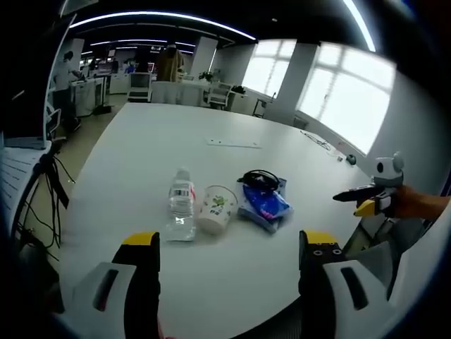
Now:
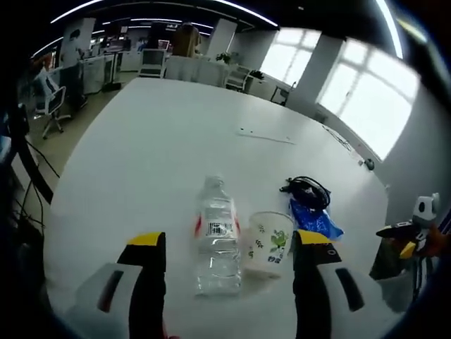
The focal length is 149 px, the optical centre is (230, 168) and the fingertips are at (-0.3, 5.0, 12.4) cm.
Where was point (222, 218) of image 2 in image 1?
[182, 188]
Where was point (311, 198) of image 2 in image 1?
[261, 183]
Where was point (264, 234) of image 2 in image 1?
[209, 198]
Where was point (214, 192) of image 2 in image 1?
[180, 175]
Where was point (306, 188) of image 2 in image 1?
[256, 177]
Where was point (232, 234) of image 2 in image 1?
[188, 197]
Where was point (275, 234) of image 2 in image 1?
[216, 197]
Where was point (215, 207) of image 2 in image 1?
[179, 183]
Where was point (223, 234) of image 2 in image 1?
[182, 196]
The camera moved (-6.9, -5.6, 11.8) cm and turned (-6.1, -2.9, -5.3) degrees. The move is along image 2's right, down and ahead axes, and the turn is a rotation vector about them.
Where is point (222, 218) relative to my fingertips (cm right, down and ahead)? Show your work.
Match in image 1: (182, 188)
Lens distortion: small
Without the rotation = (182, 188) rotated by (6.1, 2.9, 5.3) degrees = (190, 168)
Disparity in y = 168 − 218 = -50 px
Pixels from centre = 168 − 168 = 0 px
Depth = (focal length × move down − pixels from centre × move ahead) / disparity = (149 × (-5.6) − 0 × 11.8) / (-50) = (-834.4 − 0) / (-50) = -834.4 / (-50) = 16.7 cm
Right of the camera ≈ -0.9 cm
Down from the camera ≈ 5.9 cm
Offset = (right, down, depth) − fingertips = (-0.9, 5.9, 16.7) − (-0.3, 5.0, 12.4) = (-0.6, 0.9, 4.3) cm
Between the fingers? no
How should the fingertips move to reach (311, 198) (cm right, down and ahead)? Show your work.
Match in image 1: (261, 183)
Lens distortion: too large to triangulate
Estimated depth ≈ 26.8 cm
Right of the camera ≈ 16.7 cm
Down from the camera ≈ 6.2 cm
Offset = (right, down, depth) − fingertips = (16.7, 6.2, 26.8) − (-0.3, 5.0, 12.4) = (17.0, 1.2, 14.4) cm
Between the fingers? no
